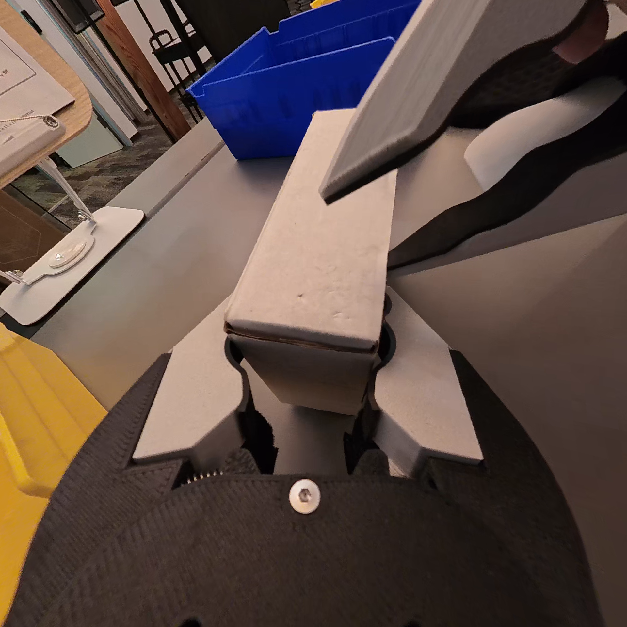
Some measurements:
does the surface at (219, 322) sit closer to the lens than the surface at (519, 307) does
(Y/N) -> Y
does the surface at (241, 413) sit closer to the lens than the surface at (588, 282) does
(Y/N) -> Y
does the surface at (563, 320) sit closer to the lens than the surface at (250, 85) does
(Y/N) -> Y
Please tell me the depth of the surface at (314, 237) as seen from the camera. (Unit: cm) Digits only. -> 10.1
